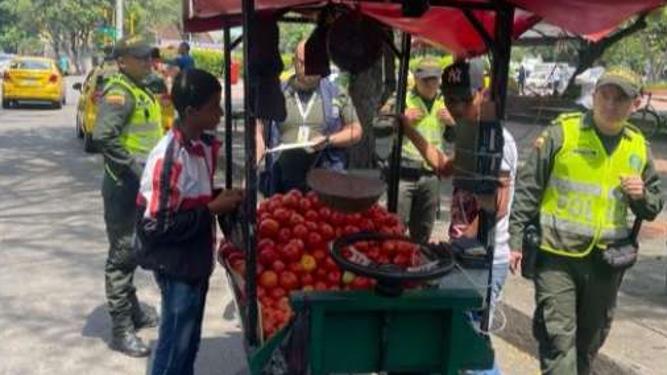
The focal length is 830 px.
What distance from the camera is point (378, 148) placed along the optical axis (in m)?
6.43

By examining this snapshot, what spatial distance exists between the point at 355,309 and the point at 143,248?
4.34 ft

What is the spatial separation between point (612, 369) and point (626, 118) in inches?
66.6

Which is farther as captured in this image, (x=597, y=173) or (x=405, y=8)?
(x=597, y=173)

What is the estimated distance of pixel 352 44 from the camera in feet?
14.1

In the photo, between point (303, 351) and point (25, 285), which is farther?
point (25, 285)

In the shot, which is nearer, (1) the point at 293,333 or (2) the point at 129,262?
(1) the point at 293,333

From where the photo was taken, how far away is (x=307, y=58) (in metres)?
4.59

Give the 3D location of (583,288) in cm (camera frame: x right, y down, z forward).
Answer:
(132, 53, 431)

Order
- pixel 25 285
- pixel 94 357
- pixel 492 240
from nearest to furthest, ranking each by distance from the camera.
pixel 492 240, pixel 94 357, pixel 25 285

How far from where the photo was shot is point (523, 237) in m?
4.37

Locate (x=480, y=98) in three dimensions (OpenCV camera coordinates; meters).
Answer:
(0.74, -0.45, 4.16)

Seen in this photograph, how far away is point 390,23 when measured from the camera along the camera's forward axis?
470cm

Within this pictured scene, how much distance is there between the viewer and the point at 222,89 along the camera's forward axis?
4131 mm

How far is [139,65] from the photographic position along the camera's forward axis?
5.56 m

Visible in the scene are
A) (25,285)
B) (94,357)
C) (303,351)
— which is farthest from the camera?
(25,285)

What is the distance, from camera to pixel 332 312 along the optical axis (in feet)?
9.69

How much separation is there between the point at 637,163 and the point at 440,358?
1832 mm

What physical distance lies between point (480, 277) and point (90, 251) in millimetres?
5402

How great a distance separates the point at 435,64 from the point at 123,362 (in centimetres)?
306

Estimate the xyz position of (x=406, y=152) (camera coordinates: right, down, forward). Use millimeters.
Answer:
(559, -266, 6295)

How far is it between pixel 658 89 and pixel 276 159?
152 feet

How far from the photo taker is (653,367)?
16.2ft
